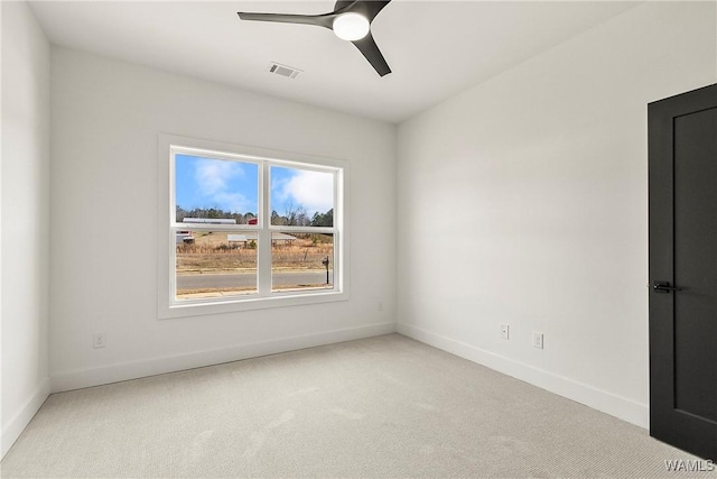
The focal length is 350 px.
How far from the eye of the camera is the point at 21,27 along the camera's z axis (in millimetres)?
2229

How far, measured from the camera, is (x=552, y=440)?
2.12 meters

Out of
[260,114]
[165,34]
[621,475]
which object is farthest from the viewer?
[260,114]

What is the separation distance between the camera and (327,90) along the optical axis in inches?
142

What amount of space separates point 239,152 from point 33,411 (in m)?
2.57

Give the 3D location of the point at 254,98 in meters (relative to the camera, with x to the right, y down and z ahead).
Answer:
(-1.08, -1.47, 3.64)

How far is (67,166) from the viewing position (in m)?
2.82

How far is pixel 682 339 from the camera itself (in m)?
2.07

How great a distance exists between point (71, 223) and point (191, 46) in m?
1.73

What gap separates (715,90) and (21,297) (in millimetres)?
4313

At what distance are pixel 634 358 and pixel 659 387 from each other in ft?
0.68

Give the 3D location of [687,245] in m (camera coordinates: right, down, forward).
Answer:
(1.93, 0.03, 2.05)

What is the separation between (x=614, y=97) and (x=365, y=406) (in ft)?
9.24

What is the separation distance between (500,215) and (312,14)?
229 centimetres

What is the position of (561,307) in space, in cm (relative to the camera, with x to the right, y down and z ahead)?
(161, 54, 277)

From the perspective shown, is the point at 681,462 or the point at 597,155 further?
the point at 597,155

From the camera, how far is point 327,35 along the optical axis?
2648 millimetres

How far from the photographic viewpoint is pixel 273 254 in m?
3.91

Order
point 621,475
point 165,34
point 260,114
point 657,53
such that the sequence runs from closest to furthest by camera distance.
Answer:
point 621,475, point 657,53, point 165,34, point 260,114

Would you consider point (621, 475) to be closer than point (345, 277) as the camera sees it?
Yes

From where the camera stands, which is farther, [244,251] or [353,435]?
[244,251]

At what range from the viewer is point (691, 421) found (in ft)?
6.59

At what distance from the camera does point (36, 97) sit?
246cm
